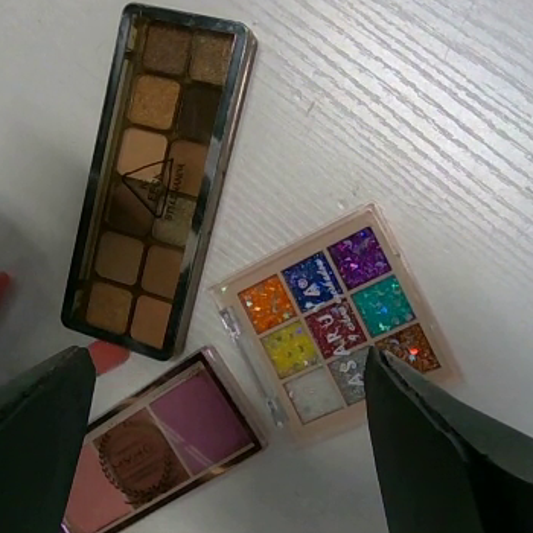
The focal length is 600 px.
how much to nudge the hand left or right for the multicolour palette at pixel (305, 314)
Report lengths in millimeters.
25 millimetres to the right

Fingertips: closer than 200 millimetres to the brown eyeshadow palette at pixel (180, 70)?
yep

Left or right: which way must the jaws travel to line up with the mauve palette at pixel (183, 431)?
left

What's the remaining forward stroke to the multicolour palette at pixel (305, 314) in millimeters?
54 millimetres

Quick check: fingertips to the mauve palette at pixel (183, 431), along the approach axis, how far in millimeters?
28 millimetres

